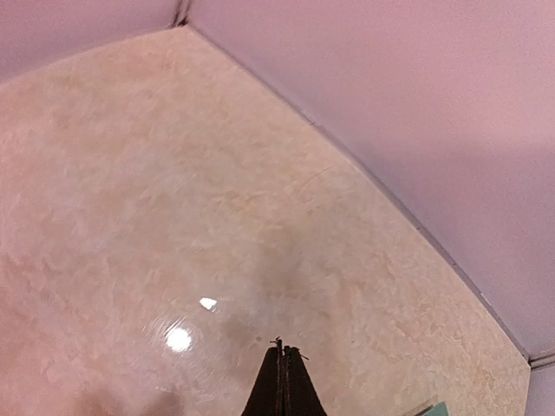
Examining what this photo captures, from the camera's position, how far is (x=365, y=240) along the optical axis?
0.41 metres

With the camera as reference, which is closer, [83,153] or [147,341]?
[147,341]

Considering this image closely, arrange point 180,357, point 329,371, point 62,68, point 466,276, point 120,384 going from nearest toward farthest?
point 120,384, point 180,357, point 329,371, point 62,68, point 466,276

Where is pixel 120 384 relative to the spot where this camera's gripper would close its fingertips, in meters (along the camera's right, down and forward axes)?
(-0.140, 0.103, 0.108)

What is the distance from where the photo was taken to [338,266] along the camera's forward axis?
1.211 feet

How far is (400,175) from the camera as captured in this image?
0.49 metres

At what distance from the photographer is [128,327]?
232 mm

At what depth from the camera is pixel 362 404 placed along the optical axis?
28.0 cm

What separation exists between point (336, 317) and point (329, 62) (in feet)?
1.31

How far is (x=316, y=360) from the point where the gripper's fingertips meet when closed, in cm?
23.1

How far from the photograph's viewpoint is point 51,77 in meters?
0.33

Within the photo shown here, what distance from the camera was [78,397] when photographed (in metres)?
0.18

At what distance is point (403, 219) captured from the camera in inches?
18.88

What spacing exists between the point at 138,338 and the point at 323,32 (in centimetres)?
50.1

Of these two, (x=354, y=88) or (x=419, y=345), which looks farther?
(x=354, y=88)

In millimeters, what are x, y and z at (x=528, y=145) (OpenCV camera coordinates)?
(377, -94, 329)

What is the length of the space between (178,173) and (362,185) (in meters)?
0.29

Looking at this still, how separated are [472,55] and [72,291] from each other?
563mm

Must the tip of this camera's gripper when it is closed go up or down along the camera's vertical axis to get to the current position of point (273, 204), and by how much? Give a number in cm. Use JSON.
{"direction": "up", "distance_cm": 5.5}

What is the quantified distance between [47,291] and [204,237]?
0.582 ft

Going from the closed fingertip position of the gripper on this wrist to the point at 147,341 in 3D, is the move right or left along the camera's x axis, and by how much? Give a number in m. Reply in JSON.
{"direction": "left", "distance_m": 0.121}

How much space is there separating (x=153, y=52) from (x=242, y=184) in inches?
12.10

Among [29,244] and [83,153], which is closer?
[29,244]

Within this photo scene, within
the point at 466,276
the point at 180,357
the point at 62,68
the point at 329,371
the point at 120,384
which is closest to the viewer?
the point at 120,384

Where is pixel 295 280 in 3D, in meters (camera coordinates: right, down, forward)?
(0.019, 0.084, 0.333)

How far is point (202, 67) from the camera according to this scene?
1.542 feet

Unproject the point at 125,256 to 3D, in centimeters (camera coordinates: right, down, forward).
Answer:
(-15.3, 5.0, 26.4)
